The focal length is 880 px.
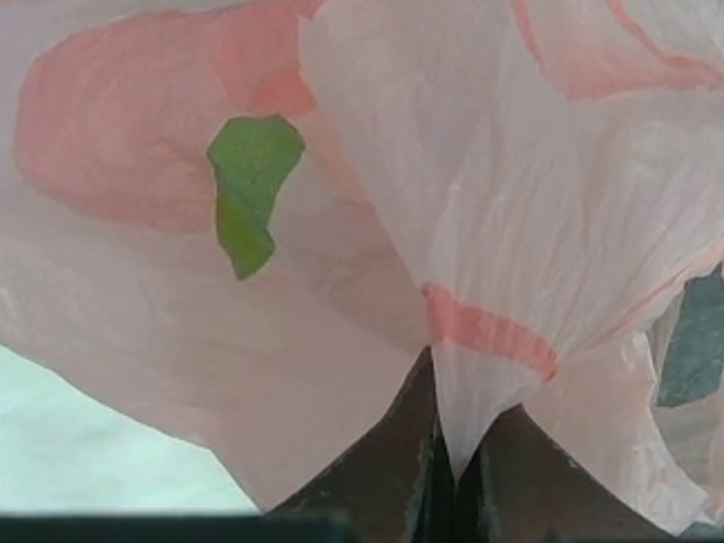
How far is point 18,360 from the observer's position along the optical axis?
1.085ft

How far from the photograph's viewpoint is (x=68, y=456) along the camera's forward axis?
1.100 feet

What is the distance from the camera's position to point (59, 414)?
33.5 centimetres

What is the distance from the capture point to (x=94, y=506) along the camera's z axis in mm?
335

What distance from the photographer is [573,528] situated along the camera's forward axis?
2.97 inches

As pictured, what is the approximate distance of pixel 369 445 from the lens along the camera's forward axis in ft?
0.328

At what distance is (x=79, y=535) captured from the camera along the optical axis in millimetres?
35

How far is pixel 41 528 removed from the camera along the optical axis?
3.5cm
